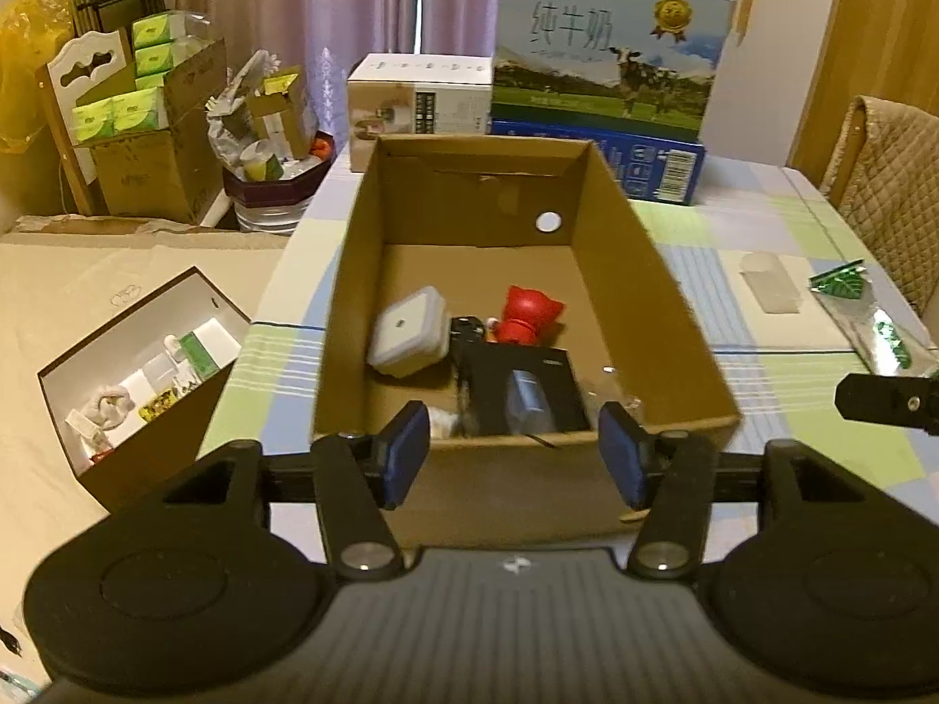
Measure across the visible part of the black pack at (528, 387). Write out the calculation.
Actual size ≈ 8.0 cm
Endpoints: (459, 390), (577, 386)
Size in the image = √((577 − 459)² + (390 − 386)²) = 118 px
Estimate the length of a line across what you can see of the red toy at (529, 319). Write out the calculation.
Actual size ≈ 4.8 cm
Endpoints: (502, 312), (557, 327)
Size in the image = √((557 − 502)² + (327 − 312)²) = 57 px
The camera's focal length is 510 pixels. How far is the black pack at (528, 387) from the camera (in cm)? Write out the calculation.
Depth = focal length × actual size / size in the image = 510 × 8.0 / 118 = 34.6 cm
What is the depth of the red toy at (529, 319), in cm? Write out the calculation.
Depth = focal length × actual size / size in the image = 510 × 4.8 / 57 = 42.9 cm
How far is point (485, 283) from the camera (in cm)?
48.8
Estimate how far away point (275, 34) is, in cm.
129.6
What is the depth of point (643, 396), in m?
0.355
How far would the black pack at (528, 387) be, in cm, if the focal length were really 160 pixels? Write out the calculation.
Depth = focal length × actual size / size in the image = 160 × 8.0 / 118 = 10.8 cm
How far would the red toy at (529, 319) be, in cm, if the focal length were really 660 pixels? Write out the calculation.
Depth = focal length × actual size / size in the image = 660 × 4.8 / 57 = 55.6 cm
